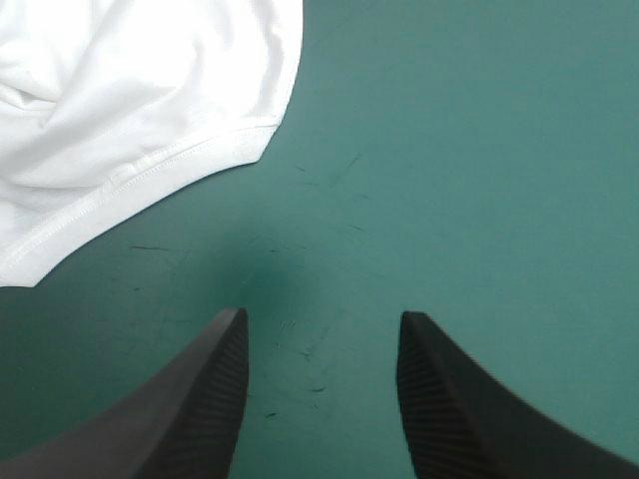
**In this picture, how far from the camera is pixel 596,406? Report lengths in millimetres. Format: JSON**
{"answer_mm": 342}

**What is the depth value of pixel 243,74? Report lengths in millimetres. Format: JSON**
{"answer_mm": 312}

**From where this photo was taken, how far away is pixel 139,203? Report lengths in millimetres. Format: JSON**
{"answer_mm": 301}

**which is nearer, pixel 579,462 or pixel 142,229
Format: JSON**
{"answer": "pixel 579,462"}

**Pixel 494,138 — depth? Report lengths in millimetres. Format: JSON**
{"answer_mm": 345}

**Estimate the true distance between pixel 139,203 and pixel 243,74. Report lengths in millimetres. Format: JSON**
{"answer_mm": 103}

